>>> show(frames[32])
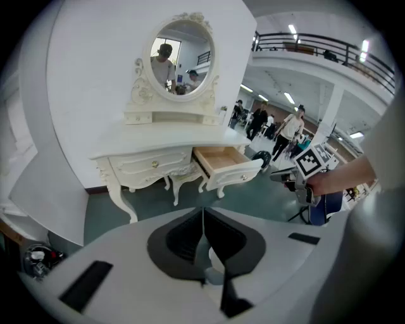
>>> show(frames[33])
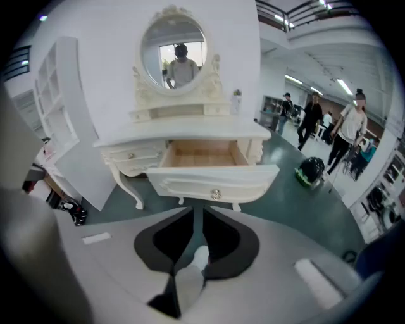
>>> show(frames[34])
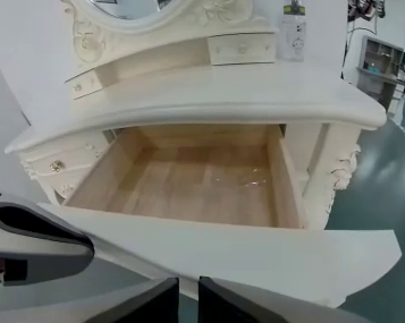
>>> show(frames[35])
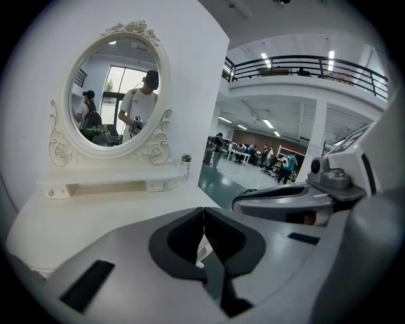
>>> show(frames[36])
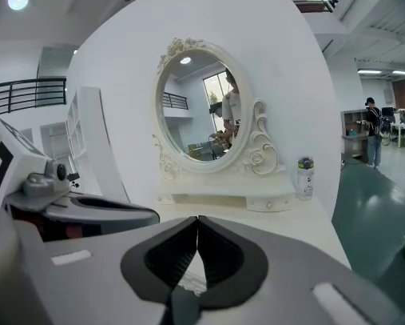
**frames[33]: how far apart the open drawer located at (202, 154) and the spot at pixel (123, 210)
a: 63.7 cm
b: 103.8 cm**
b

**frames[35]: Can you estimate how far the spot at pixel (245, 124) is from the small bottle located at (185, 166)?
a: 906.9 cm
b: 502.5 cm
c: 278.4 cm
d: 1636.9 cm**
b

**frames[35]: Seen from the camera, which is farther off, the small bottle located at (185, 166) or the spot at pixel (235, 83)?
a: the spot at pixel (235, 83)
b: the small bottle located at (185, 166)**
a

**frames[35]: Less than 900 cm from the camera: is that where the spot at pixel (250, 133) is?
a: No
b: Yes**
b

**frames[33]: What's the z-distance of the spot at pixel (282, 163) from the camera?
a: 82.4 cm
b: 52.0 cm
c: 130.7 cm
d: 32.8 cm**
c

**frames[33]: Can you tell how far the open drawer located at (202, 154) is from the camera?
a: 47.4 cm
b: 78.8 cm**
a

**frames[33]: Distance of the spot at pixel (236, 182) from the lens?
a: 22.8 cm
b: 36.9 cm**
a

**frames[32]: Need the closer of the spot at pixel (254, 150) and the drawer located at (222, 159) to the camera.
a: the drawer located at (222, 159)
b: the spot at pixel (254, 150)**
a

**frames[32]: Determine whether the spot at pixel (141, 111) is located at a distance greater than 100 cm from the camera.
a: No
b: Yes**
a

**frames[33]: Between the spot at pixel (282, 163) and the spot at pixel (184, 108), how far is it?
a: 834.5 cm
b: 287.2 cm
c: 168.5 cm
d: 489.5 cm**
c

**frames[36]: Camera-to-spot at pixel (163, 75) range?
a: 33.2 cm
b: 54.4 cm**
b

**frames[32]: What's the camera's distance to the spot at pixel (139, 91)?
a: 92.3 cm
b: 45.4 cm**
b

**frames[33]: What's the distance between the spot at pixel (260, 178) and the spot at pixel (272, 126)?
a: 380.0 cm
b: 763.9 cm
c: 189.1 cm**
a

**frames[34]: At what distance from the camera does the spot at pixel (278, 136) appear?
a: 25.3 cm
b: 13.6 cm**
a

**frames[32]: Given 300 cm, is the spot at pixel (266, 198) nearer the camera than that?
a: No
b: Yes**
b

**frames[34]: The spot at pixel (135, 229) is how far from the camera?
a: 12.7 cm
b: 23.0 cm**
a

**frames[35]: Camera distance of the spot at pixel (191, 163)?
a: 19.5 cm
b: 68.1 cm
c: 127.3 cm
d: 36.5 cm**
b

